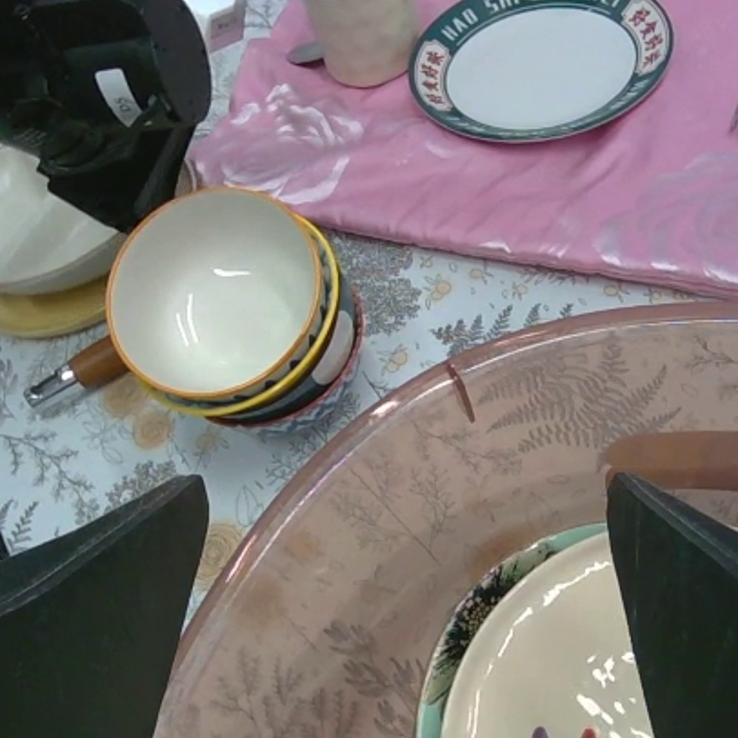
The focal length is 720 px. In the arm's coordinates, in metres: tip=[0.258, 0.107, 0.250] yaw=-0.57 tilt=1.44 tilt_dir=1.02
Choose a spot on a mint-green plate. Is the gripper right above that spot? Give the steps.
Mint-green plate: pixel (522, 564)
Spot straight below the gripper: (497, 680)
Offset right in the picture ≈ 0.015 m
Offset up in the picture ≈ 0.054 m
Picture right, in the arm's axes = (cos(yaw), sin(yaw)) = (cos(-0.57), sin(-0.57)) = (0.842, -0.540)
Picture up, in the arm's axes = (-sin(yaw), cos(yaw)) = (0.540, 0.842)
Move = offset right * picture right + offset up * picture up = 0.015 * (0.842, -0.540) + 0.054 * (0.540, 0.842) = (0.042, 0.037) m
New position = tip + move = (0.258, 0.107) + (0.042, 0.037) = (0.300, 0.144) m
Length of the move = sqrt(0.042^2 + 0.037^2) = 0.056 m
Lined up (within 0.02 m)? 0.056 >= 0.02, so no
